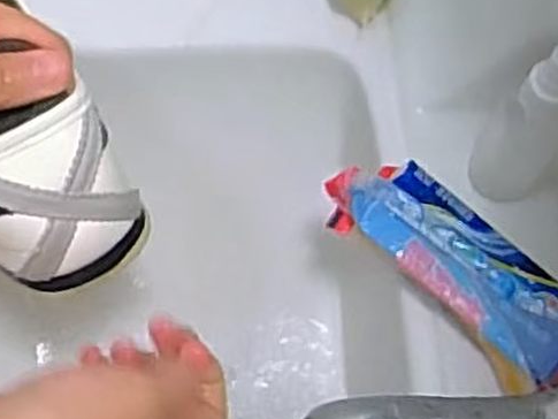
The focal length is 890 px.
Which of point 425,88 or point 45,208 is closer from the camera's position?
point 45,208

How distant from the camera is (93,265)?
13.98 inches

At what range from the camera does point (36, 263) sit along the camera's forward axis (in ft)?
1.131

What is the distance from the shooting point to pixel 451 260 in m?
0.416

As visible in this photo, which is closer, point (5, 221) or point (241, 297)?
point (5, 221)

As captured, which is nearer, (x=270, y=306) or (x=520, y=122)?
(x=520, y=122)

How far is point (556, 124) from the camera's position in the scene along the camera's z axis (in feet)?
1.501

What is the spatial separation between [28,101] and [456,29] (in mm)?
265

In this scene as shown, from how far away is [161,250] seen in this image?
0.544 meters

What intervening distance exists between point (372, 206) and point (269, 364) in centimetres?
17.0

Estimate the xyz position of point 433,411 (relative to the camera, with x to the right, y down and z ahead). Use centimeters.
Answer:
(5.4, 7.1, 31.0)

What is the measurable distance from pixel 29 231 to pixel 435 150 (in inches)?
9.29

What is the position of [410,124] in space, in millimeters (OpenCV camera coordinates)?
(72, -47, 487)

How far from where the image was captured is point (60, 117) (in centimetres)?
32.5

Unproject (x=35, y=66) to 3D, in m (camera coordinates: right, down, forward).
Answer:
(-0.087, -0.051, 0.321)

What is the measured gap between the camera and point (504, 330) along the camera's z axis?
40.8 cm

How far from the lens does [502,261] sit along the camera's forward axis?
41.7 centimetres

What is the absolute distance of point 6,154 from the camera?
0.319 metres

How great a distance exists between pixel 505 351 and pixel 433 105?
0.150 meters

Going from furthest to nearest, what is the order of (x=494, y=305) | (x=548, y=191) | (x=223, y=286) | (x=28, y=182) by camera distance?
(x=223, y=286), (x=548, y=191), (x=494, y=305), (x=28, y=182)

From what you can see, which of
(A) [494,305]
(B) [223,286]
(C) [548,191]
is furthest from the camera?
(B) [223,286]

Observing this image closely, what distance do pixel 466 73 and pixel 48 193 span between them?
0.251m

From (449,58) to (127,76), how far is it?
0.595ft
